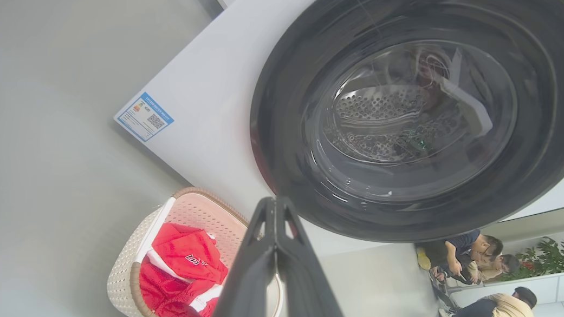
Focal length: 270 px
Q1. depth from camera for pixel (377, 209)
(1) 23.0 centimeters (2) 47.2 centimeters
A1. 2

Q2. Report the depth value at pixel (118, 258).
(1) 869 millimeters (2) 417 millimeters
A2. 2

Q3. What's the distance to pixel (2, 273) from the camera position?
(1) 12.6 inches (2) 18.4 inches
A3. 1

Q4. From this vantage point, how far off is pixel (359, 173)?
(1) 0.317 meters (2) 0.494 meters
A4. 2

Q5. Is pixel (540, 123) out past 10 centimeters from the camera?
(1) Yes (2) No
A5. 1

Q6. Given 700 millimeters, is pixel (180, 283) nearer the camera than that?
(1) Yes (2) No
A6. 1

